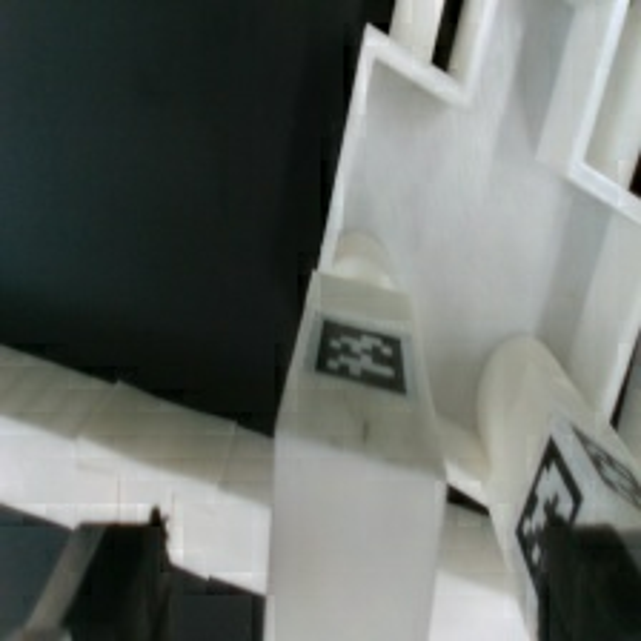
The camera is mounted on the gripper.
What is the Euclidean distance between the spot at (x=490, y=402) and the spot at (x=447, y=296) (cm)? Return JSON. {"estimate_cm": 2.8}
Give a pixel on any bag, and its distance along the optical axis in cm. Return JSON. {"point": null, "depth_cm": null}
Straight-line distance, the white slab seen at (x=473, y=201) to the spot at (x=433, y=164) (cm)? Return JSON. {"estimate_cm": 1.7}
